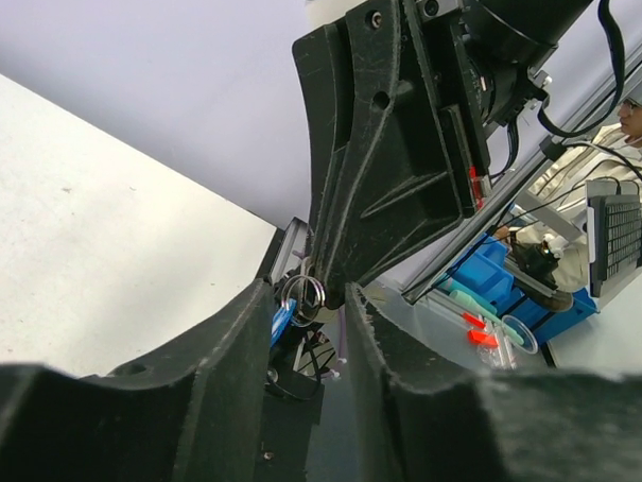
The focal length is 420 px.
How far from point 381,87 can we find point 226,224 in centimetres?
63.1

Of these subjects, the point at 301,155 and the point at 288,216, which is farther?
the point at 288,216

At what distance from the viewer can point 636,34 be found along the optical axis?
1.973ft

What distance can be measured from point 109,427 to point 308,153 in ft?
2.56

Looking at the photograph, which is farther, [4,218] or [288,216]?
[288,216]

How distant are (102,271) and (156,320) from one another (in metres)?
0.10

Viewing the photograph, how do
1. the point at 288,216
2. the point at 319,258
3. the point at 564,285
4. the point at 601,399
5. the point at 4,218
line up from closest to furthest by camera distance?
1. the point at 601,399
2. the point at 319,258
3. the point at 4,218
4. the point at 288,216
5. the point at 564,285

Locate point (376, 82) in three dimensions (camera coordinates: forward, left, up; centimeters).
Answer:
(16.3, -2.2, 6.2)

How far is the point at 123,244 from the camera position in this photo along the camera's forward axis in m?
0.61

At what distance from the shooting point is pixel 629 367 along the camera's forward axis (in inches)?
84.69

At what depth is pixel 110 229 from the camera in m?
0.62

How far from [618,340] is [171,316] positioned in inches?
100.04

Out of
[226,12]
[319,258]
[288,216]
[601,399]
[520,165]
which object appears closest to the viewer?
[601,399]

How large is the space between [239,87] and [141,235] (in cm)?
31.0

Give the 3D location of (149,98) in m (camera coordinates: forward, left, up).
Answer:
(0.775, 0.321, 0.267)

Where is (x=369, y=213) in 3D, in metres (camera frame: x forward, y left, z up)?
(0.162, -0.019, 0.010)

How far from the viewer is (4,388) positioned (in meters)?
0.03

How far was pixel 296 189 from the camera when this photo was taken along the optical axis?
2.728 ft

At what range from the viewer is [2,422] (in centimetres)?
3.1

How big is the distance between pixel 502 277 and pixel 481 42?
95.7 centimetres

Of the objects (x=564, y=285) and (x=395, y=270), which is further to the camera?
(x=564, y=285)

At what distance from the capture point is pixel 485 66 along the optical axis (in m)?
0.22

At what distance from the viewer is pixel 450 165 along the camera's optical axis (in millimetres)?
179
